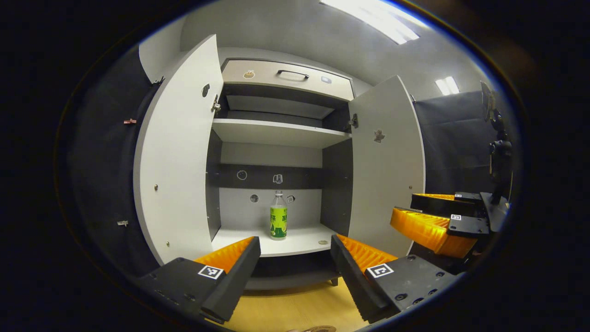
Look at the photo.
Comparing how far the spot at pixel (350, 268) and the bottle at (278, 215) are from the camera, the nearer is the spot at pixel (350, 268).
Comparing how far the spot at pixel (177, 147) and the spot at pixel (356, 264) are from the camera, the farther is the spot at pixel (177, 147).
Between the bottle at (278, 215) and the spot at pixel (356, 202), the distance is twenty-seven centimetres.
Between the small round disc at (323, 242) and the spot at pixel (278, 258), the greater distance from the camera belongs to the spot at pixel (278, 258).
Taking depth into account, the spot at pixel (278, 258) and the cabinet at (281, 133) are sixty-six centimetres apart.
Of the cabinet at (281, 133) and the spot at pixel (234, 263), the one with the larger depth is the cabinet at (281, 133).
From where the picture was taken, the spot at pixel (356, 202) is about forty-five centimetres away.
